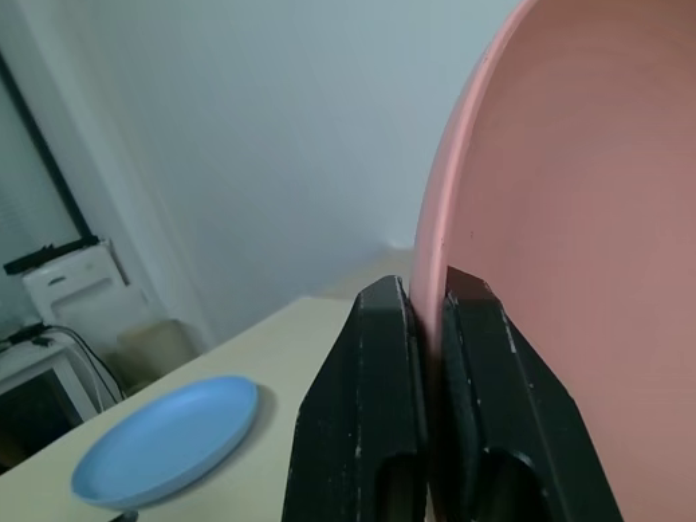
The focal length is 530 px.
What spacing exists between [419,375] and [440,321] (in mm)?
13

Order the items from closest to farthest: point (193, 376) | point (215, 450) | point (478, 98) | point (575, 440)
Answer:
point (575, 440) → point (478, 98) → point (215, 450) → point (193, 376)

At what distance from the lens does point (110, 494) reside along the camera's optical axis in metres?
0.493

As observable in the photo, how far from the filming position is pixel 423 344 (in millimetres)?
77

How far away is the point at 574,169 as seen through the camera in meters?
0.139

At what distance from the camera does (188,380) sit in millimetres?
716

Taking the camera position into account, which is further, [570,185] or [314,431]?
[570,185]

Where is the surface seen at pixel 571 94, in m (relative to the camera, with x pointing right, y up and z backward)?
(0.058, 0.043, -0.134)

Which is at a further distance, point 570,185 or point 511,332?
point 570,185

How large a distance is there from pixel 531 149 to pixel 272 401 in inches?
19.59

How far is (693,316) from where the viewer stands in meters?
0.163

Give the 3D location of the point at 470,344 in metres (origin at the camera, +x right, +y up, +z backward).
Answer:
(0.016, -0.011, -0.069)

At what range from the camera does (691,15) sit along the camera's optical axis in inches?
5.65

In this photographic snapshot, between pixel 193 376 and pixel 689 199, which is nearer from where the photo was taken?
pixel 689 199

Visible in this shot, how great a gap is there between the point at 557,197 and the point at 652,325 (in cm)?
5.6

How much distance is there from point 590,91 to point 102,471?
1.882ft

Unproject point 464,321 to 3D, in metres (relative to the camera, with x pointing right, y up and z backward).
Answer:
(0.016, -0.008, -0.072)

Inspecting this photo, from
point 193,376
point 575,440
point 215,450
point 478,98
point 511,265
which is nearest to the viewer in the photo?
point 575,440

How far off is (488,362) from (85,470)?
1.917 ft

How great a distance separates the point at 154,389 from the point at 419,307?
0.712 meters

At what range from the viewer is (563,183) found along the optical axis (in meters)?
0.136

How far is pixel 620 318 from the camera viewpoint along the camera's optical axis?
148 millimetres

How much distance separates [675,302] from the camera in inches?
6.31
